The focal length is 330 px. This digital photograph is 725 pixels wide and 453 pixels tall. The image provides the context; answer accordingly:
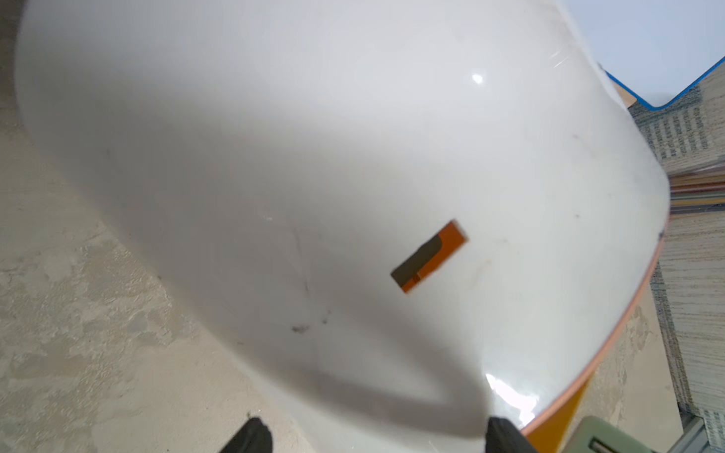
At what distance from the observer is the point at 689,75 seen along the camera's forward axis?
0.422 metres

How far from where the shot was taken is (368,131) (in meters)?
0.088

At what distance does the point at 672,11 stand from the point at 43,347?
2.167 feet

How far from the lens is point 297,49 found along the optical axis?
8.5 centimetres

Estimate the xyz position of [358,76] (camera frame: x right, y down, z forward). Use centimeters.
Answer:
(-0.1, -3.5, 8.6)

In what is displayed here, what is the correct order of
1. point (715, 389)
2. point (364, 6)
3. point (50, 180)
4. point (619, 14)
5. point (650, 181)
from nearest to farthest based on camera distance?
point (364, 6) → point (650, 181) → point (50, 180) → point (619, 14) → point (715, 389)

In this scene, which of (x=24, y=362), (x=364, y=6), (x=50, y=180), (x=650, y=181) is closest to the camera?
(x=364, y=6)

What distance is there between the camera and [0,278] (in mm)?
236

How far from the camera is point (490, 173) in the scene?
0.300 feet

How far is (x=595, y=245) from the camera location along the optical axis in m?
0.097

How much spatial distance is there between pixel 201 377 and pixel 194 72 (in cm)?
25.0

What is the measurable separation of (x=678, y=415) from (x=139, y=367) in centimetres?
79.3

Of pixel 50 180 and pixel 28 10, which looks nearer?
pixel 28 10

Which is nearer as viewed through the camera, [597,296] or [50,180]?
[597,296]

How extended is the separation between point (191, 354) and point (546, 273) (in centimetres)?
27.2

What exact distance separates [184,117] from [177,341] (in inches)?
9.08

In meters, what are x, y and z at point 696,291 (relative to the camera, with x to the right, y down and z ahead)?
(0.592, 0.108, 0.545)

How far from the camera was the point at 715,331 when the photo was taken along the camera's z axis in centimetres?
52.8

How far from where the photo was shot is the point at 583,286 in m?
0.094

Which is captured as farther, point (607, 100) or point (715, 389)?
point (715, 389)

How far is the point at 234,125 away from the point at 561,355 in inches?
4.19

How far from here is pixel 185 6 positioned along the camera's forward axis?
90 mm

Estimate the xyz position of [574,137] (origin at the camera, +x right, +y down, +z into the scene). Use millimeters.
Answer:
(65, -26, 100)
